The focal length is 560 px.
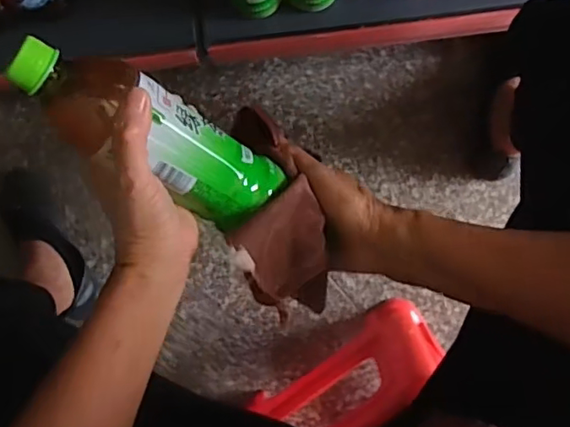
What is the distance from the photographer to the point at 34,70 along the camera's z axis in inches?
12.47

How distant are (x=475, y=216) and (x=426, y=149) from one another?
0.12 meters

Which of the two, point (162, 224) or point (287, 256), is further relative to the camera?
point (287, 256)

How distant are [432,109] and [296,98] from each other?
20.5 centimetres

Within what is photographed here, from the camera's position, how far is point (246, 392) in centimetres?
83.3

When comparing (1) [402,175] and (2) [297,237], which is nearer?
(2) [297,237]

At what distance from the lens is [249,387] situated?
83.2 cm

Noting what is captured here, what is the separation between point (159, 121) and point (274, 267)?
12.9cm

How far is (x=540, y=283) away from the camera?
347 mm

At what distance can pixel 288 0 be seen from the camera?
697 millimetres

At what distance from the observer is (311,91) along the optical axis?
838 millimetres

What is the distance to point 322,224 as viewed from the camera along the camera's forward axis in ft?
1.32

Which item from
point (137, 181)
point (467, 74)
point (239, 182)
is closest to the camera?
point (137, 181)

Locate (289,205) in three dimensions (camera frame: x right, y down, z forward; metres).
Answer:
(0.003, -0.007, 0.395)

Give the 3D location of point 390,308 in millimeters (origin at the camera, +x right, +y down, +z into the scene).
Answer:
(152, 134, 819)

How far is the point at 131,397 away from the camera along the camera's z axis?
37.2 cm

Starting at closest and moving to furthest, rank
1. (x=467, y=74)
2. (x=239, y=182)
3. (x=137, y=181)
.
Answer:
(x=137, y=181)
(x=239, y=182)
(x=467, y=74)

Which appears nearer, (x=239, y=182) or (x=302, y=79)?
(x=239, y=182)

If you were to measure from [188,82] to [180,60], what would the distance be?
0.18 meters

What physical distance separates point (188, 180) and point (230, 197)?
3.2 centimetres

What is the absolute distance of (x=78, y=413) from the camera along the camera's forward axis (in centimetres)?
33.4

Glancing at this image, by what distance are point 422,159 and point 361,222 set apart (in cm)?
46.8

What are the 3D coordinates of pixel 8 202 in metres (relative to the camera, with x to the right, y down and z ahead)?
(-0.437, -0.020, 0.867)
